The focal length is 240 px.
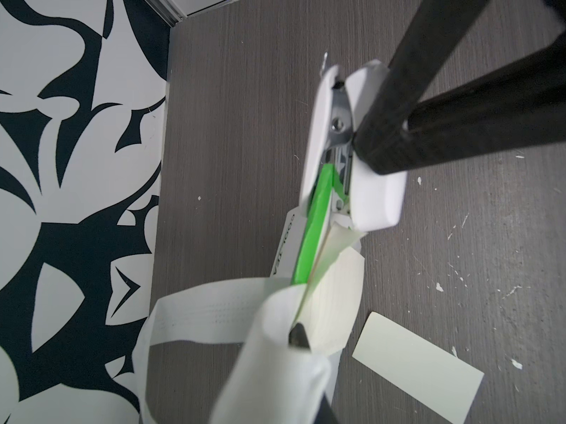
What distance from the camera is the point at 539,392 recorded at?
277 millimetres

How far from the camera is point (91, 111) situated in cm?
41.3

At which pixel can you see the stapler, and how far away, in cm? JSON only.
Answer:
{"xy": [357, 154], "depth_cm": 8.4}

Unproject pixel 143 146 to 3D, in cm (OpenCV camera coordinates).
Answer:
(-29.8, -13.2, 49.8)

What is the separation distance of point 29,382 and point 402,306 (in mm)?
528

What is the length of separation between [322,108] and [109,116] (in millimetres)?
510

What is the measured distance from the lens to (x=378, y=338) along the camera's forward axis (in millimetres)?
337

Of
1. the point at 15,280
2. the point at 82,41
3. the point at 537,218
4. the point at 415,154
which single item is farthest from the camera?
the point at 82,41

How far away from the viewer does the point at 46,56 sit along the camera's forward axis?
14.07 inches

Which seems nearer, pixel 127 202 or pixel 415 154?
pixel 415 154

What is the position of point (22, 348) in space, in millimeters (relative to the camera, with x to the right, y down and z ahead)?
(-360, 176, 332)

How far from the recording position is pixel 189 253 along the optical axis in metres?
0.47

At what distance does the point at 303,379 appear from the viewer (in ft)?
0.22

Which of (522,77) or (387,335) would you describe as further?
(387,335)

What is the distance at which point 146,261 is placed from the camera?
1.629 ft

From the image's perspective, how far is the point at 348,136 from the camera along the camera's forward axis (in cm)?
8.7

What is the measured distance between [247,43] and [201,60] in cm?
11.8

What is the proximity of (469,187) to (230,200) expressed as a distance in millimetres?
368
